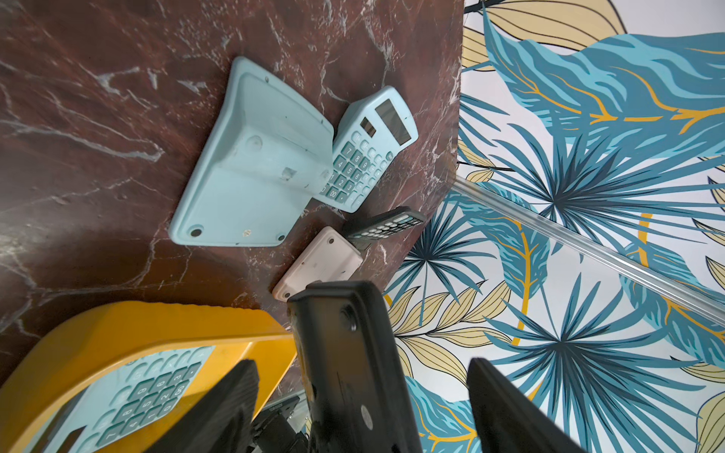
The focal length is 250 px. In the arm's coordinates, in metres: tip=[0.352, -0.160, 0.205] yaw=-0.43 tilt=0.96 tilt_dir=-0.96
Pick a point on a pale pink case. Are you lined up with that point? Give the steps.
Pale pink case: at (328, 261)
Spot straight below the gripper: (145, 160)
Offset right in the image ≈ 0.108 m
Offset up in the image ≈ -0.222 m
Image right, in the arm's axes = (cos(yaw), sin(yaw)) = (cos(-0.43), sin(-0.43)) = (0.909, -0.417)
Image up, in the arm's axes = (-sin(yaw), cos(yaw)) = (0.417, 0.909)
Move = offset right · image right + offset up · image up = 0.108 · (0.909, -0.417) + (-0.222) · (0.417, 0.909) = (0.006, -0.247) m
New position = tip + move = (0.352, -0.160) + (0.006, -0.247) = (0.358, -0.407) m
Length of the move = √(0.006² + (-0.247)²) = 0.247 m
Lined up (within 0.02 m)? 0.247 ≥ 0.02, so no
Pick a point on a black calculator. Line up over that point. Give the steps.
Black calculator: at (374, 228)
Spot straight below the gripper: (145, 160)
Offset right in the image ≈ 0.184 m
Offset up in the image ≈ -0.205 m
Image right, in the arm's axes = (cos(yaw), sin(yaw)) = (cos(-0.43), sin(-0.43)) = (0.909, -0.417)
Image up, in the arm's axes = (-sin(yaw), cos(yaw)) = (0.417, 0.909)
Move = offset right · image right + offset up · image up = 0.184 · (0.909, -0.417) + (-0.205) · (0.417, 0.909) = (0.082, -0.263) m
New position = tip + move = (0.352, -0.160) + (0.082, -0.263) = (0.434, -0.423) m
Length of the move = √(0.082² + (-0.263)²) = 0.275 m
Already lined up (within 0.02 m)? 0.275 ≥ 0.02, so no
